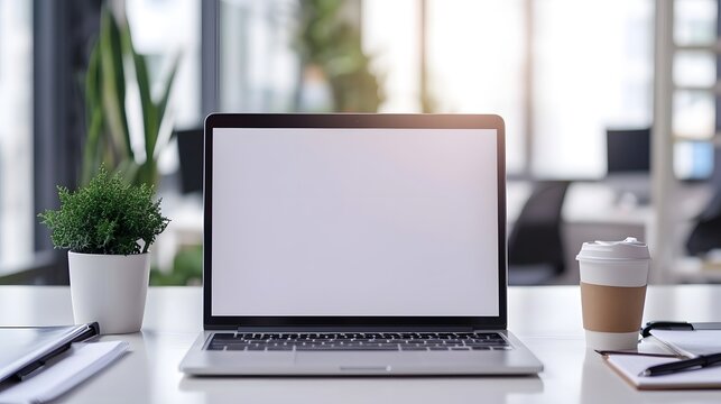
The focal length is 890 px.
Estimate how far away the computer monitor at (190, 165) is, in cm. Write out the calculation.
Edge pixels: (189, 128), (194, 193)
Physical span ≈ 22.2 cm
Apparent span = √((194 - 189)² + (193 - 128)²) = 65 px
Distance from the camera = focal length × physical span / apparent span = 890 × 22.2 / 65 = 304.0 cm
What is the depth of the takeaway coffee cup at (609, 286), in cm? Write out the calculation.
Edge pixels: (612, 241), (622, 350)
Physical span ≈ 11.5 cm
Apparent span = √((622 - 612)² + (350 - 241)²) = 109 px
Distance from the camera = focal length × physical span / apparent span = 890 × 11.5 / 109 = 93.9 cm
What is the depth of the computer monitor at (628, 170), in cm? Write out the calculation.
Edge pixels: (640, 128), (640, 204)
Physical span ≈ 38.2 cm
Apparent span = 204 - 128 = 76 px
Distance from the camera = focal length × physical span / apparent span = 890 × 38.2 / 76 = 447.3 cm
